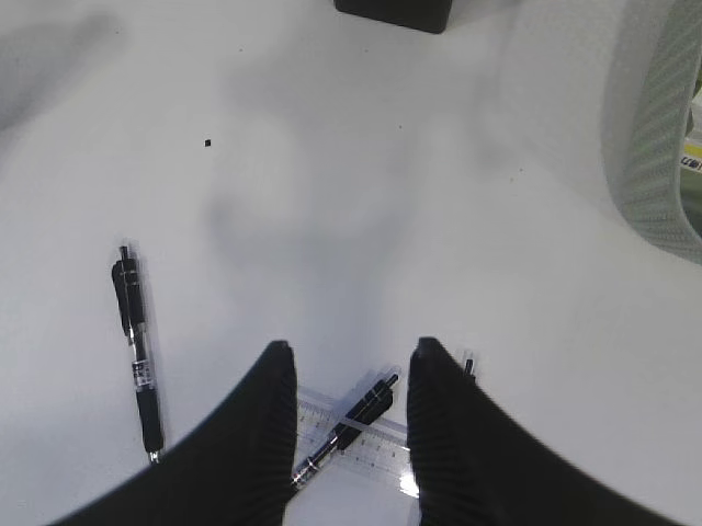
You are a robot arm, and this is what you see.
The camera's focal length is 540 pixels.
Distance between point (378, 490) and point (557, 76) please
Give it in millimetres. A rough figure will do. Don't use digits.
two hundred eighty-five millimetres
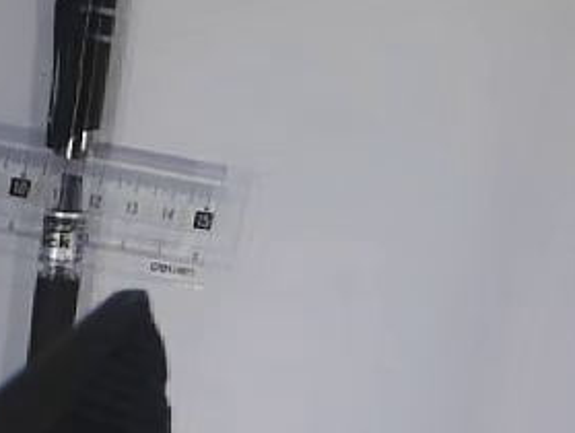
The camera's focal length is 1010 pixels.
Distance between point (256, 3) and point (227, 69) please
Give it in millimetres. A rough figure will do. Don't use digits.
twenty-two millimetres
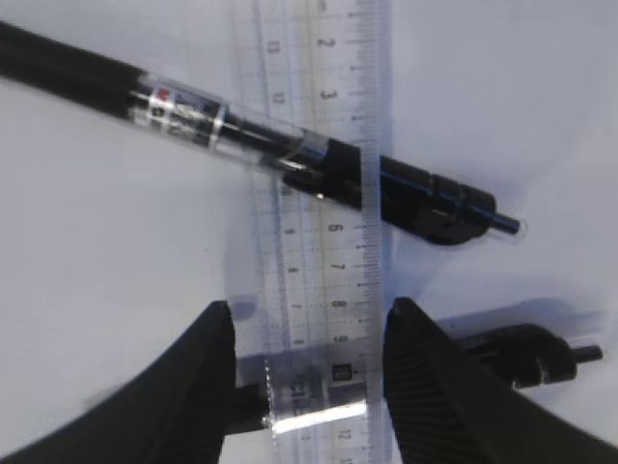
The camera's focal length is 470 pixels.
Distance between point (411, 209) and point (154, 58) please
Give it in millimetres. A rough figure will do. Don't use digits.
sixty-seven millimetres
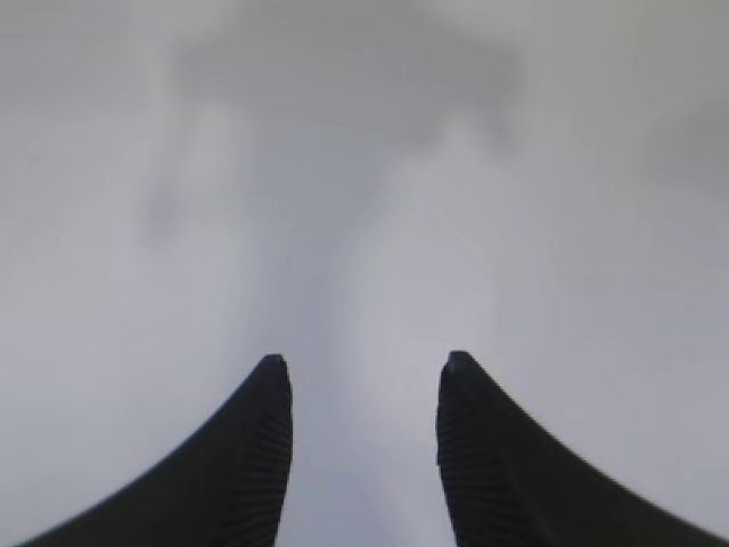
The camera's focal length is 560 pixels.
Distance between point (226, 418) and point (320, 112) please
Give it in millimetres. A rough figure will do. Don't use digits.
two hundred five millimetres
